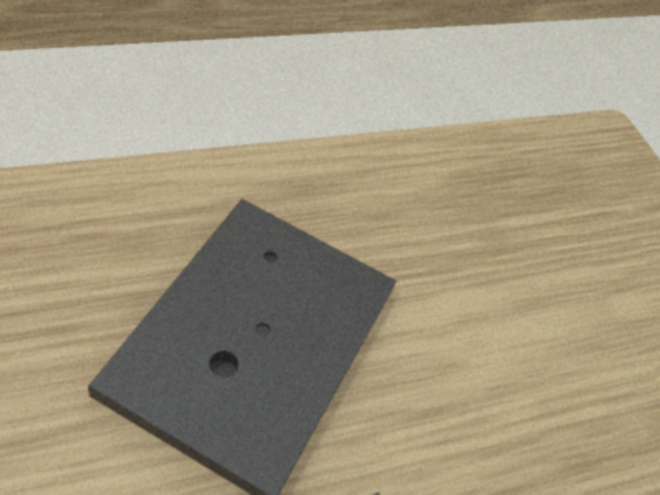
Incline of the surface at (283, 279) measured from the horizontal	0 degrees
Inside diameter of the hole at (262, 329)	10 millimeters
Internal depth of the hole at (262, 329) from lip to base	3 millimeters
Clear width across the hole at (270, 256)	9 millimeters
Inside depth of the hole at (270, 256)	4 millimeters
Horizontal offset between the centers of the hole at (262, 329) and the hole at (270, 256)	55 millimeters
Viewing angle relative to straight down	39 degrees
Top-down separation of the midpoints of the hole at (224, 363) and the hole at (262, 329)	33 millimeters
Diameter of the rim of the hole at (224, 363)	17 millimeters
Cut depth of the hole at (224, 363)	12 millimeters
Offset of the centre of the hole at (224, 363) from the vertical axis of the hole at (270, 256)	84 millimeters
